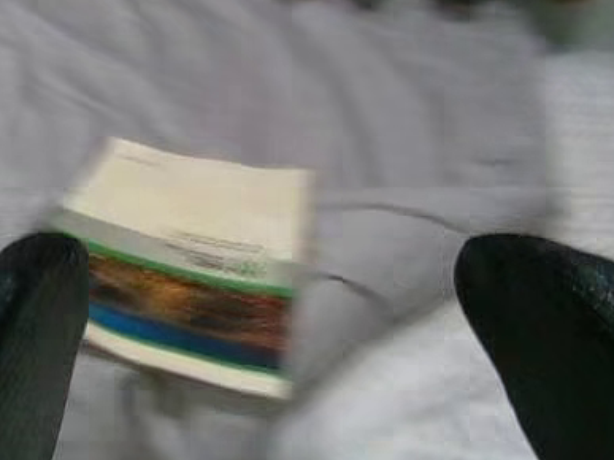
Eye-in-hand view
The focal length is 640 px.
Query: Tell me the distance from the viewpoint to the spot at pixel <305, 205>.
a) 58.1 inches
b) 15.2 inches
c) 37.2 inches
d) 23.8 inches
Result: d
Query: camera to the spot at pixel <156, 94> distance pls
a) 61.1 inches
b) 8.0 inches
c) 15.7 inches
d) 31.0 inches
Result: d
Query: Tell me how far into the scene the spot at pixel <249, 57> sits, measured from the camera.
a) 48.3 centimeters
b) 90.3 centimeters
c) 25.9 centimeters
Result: b
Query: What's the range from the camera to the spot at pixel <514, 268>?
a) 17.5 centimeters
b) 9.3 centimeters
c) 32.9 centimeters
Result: b
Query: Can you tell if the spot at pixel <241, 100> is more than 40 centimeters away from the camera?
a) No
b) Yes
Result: b
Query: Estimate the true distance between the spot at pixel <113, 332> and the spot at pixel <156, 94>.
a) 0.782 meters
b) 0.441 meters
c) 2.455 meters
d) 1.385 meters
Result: b
